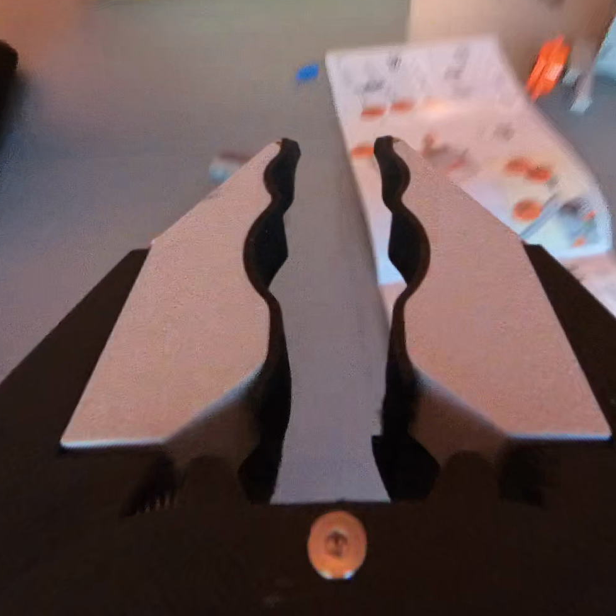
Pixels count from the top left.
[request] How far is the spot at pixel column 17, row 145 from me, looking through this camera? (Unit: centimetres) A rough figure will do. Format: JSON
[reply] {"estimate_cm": 31}
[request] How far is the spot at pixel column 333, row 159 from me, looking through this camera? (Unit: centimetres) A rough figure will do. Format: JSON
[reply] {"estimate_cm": 29}
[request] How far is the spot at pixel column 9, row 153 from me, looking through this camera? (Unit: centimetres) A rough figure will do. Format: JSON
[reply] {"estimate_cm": 30}
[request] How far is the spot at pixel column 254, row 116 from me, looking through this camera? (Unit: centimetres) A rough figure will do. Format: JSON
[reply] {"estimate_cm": 31}
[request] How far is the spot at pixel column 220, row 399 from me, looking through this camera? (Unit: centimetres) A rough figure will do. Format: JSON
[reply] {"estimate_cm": 7}
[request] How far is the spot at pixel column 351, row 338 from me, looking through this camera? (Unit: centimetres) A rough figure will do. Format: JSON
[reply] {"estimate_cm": 25}
